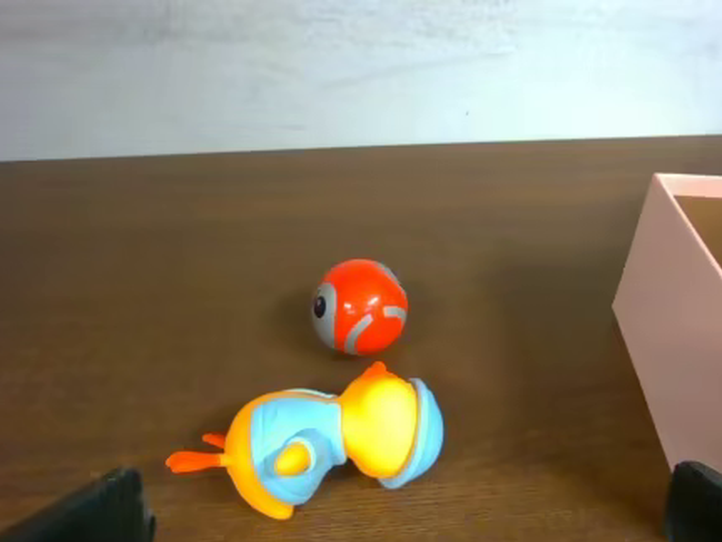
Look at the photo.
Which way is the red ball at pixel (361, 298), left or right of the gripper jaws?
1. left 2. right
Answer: 1
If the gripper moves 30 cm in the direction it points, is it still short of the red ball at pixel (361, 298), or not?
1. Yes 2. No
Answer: 2
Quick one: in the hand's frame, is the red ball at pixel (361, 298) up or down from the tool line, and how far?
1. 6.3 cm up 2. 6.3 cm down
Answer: 2
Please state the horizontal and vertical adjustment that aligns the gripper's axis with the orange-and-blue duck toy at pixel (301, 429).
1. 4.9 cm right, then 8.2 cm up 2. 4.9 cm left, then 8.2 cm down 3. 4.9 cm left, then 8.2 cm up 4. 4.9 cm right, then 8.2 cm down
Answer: 2
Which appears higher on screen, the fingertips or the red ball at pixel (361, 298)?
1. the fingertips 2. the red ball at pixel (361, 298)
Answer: 2
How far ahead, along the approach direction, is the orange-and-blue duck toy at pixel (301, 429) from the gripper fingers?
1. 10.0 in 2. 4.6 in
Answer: 2
